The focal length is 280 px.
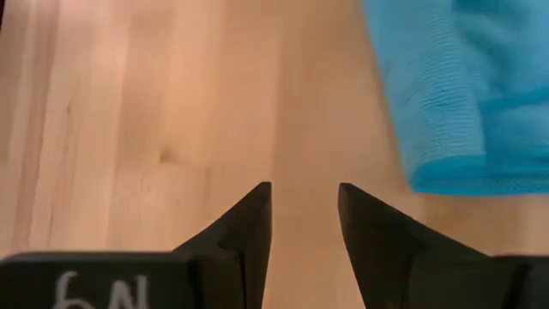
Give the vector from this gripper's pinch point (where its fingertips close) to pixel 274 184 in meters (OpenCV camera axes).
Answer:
(-0.008, 0.002, 0.089)

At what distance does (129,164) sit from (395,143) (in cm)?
21.2

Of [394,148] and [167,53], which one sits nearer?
[394,148]

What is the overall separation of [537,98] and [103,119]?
0.314 meters

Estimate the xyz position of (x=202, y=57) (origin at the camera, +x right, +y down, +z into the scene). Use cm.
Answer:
(-5.7, -7.9, 22.7)

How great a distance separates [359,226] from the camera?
3.31 inches

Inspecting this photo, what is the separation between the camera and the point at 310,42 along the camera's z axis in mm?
200

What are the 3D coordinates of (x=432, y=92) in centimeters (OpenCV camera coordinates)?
(8.5, -3.3, 14.7)

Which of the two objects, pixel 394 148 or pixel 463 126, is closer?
pixel 463 126

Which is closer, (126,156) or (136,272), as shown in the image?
(136,272)

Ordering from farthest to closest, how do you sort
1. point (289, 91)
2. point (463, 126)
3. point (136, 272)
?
point (289, 91) → point (463, 126) → point (136, 272)

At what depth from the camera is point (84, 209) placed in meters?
0.250

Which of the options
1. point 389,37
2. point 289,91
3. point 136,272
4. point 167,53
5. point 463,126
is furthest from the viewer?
point 167,53

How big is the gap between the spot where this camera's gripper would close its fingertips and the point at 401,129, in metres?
0.085

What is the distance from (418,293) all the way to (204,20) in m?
0.239

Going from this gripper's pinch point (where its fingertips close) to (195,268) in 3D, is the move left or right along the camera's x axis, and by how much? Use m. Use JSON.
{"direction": "left", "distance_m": 0.023}

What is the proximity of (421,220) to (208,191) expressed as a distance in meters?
0.148

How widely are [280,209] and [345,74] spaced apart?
103 mm

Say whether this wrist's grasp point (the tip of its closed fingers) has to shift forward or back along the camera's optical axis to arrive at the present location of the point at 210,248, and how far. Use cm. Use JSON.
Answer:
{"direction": "back", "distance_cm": 4.8}

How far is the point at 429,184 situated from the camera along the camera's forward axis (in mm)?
151

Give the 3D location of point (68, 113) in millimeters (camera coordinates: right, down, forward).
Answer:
(-198, -40, 269)

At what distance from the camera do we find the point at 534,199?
0.502ft

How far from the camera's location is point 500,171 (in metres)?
0.142

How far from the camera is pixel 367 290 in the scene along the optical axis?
0.271 feet

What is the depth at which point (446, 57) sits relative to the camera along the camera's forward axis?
5.79 inches

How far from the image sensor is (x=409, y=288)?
60mm

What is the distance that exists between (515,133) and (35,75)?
40.9 centimetres
